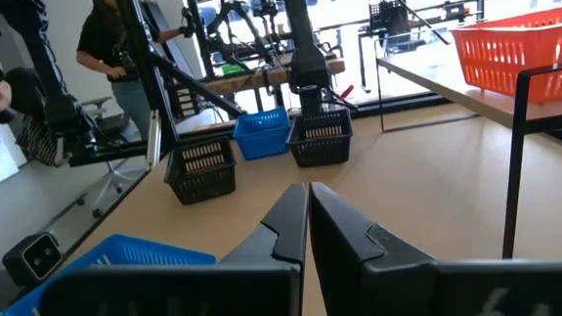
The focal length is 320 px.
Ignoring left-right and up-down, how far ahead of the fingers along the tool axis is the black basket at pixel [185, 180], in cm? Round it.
about 36 cm
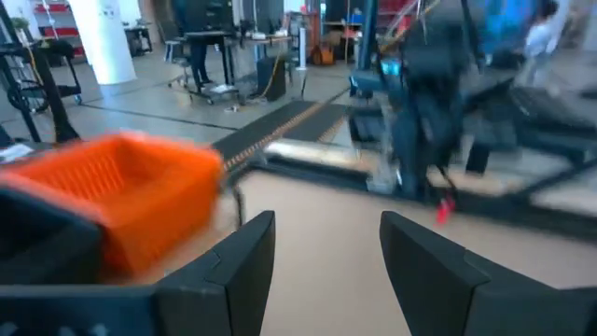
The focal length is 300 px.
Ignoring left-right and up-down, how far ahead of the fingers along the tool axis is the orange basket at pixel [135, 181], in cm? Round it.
about 21 cm
